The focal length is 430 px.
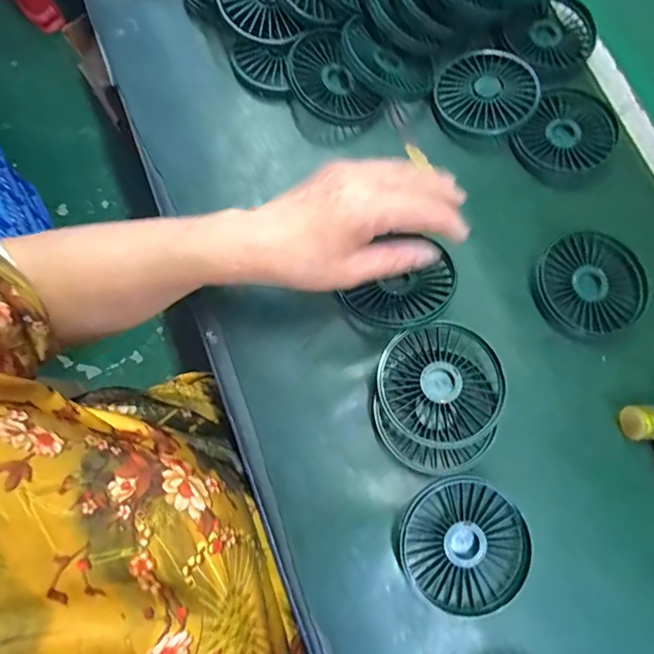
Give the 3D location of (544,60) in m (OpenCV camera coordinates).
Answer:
(0.199, -0.243, 0.396)

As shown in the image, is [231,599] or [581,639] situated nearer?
[231,599]

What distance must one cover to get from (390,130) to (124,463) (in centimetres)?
33.1

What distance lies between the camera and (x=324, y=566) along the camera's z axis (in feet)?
0.99

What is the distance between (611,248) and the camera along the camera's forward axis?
1.142 feet

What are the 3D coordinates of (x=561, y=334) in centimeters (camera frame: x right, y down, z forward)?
(18.1, 0.5, 33.5)

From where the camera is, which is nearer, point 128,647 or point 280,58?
point 128,647

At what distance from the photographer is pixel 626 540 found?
1.012 feet

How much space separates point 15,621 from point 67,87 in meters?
1.40

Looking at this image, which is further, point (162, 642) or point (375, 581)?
point (375, 581)

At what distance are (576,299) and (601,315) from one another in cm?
2.1

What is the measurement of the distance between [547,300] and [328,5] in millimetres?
309

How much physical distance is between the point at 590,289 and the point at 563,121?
6.07 inches

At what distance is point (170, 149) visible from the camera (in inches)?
15.99

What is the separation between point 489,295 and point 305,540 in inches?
9.01

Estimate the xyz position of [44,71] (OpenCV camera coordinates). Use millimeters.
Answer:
(-765, -691, 1175)

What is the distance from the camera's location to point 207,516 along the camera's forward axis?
0.754 ft

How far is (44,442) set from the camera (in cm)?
18.2

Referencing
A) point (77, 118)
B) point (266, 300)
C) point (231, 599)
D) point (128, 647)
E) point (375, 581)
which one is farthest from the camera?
point (77, 118)

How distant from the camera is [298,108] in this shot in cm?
37.8

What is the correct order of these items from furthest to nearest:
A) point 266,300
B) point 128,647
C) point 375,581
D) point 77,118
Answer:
point 77,118 > point 266,300 > point 375,581 > point 128,647

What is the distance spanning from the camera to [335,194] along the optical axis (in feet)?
0.79

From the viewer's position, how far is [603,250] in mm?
348
